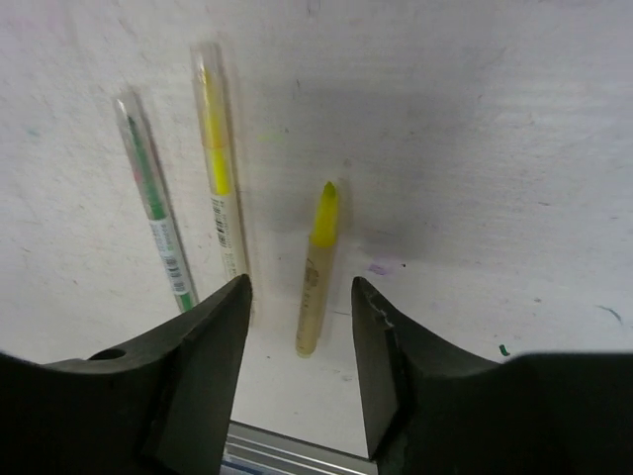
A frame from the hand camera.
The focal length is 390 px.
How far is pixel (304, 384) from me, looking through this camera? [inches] 9.5 inches
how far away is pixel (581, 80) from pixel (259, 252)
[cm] 13.2 centimeters
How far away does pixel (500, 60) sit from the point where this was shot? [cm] 10.5 centimeters
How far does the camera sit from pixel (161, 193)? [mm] 167 millimeters
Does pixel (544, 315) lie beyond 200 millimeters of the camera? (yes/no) no
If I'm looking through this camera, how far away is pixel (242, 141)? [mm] 143 millimeters
